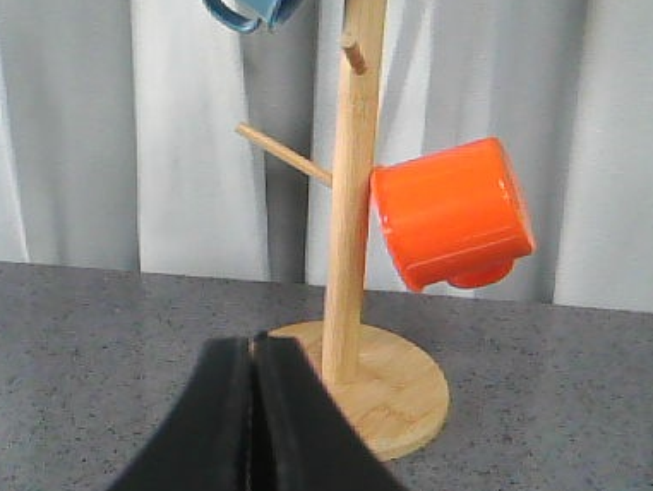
For the log: distance between the surface at 170,385 and the surface at 371,373?
a) 12.5 cm
b) 41.2 cm
c) 6.9 cm
d) 22.7 cm
Answer: a)
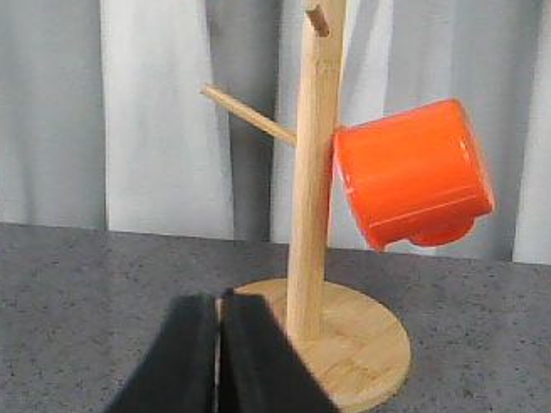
For the log: distance between the surface at 246,247 and the surface at 518,353?
a) 14.2 cm
b) 21.2 cm
c) 9.5 cm
Answer: b)
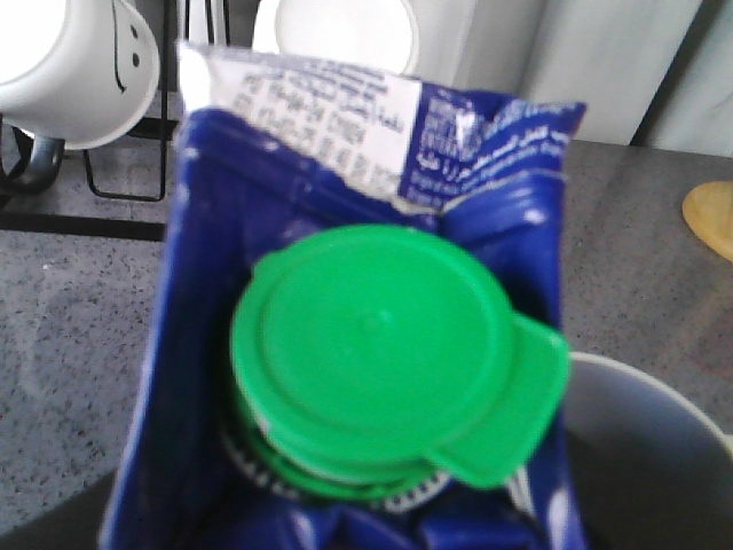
For the log: distance between the surface at 105,70 and the surface at 69,518?
a) 22.4 cm
b) 48.0 cm
c) 102.6 cm
Answer: a)
